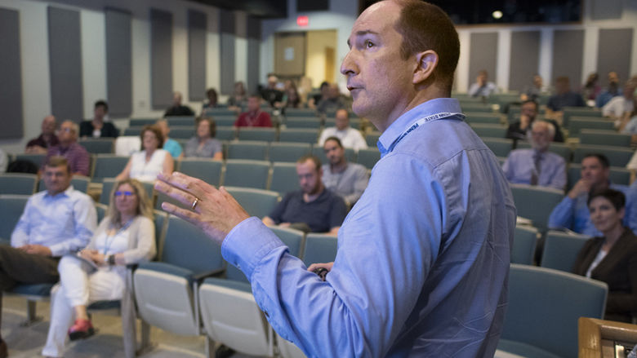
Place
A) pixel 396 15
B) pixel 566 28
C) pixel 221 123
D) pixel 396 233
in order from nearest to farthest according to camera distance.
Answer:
pixel 396 233, pixel 396 15, pixel 221 123, pixel 566 28

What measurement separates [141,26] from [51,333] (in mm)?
9064

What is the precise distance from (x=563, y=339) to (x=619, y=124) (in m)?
6.39

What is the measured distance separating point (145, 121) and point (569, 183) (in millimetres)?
6736

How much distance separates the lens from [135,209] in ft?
10.6

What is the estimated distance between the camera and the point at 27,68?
798cm

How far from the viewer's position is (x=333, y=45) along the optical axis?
1712cm

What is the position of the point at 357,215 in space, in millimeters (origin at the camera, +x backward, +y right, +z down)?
(-672, 54, 51)

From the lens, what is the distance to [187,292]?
8.65ft

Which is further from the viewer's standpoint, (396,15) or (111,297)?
(111,297)

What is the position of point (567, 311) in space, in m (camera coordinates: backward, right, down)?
(-2.01, 1.04, 0.56)

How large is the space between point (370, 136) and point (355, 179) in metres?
1.97

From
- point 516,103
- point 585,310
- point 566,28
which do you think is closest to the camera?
point 585,310

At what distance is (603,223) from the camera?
2508mm

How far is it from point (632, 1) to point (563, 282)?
13514mm

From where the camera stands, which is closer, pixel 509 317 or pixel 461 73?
pixel 509 317

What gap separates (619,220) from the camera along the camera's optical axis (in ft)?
8.30

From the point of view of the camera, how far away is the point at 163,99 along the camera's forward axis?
1108 centimetres

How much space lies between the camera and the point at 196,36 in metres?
12.0

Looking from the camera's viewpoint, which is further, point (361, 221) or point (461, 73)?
point (461, 73)

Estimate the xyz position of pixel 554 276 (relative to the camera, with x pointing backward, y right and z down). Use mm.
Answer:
(-2068, 1019, 419)

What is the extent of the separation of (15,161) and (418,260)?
5.68m

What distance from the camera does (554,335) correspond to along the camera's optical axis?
80.3 inches
